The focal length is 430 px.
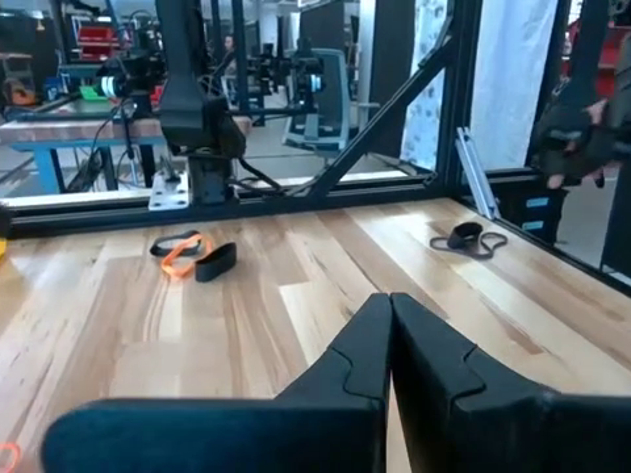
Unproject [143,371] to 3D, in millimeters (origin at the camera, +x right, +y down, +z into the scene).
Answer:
(-120, 95, 310)

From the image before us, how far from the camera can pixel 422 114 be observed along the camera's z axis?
3285 mm

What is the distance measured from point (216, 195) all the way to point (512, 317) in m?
0.398

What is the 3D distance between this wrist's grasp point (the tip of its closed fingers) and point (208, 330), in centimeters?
27.4

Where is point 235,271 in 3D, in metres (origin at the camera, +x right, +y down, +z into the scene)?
(-0.081, 0.036, 0.450)

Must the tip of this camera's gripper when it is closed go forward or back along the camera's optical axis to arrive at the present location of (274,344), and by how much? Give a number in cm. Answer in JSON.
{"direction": "forward", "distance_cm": 22.6}

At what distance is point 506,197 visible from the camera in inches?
27.34

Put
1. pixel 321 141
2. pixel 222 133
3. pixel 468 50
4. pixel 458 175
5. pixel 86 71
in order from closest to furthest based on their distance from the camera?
pixel 222 133
pixel 468 50
pixel 458 175
pixel 86 71
pixel 321 141

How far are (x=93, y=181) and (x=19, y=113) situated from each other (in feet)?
2.841

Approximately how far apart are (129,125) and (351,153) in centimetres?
117.1

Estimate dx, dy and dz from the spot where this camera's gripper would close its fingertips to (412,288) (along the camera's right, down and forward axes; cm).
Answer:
(7.5, 3.1, 30.1)

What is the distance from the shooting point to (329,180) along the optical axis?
0.617 metres

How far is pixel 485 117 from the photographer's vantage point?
258.1 cm

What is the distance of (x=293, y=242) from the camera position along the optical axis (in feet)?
1.698

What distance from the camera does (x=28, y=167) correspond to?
4.051m

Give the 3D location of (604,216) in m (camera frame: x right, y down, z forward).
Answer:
(1.579, -0.112, 2.186)

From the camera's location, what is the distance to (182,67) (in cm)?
51.0

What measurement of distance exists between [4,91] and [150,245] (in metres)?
5.368

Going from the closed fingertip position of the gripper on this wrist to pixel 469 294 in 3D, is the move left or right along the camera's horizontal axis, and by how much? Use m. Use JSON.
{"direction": "right", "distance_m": 0.128}

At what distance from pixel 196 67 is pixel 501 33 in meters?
2.450

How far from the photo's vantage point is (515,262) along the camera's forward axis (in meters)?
0.456

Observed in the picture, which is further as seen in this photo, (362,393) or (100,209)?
(100,209)

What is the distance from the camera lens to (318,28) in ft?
13.211

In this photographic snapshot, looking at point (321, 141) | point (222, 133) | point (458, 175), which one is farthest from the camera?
point (321, 141)

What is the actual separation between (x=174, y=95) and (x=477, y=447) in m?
0.540

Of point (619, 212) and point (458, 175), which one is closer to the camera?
point (458, 175)

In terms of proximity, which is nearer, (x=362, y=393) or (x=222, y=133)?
(x=362, y=393)
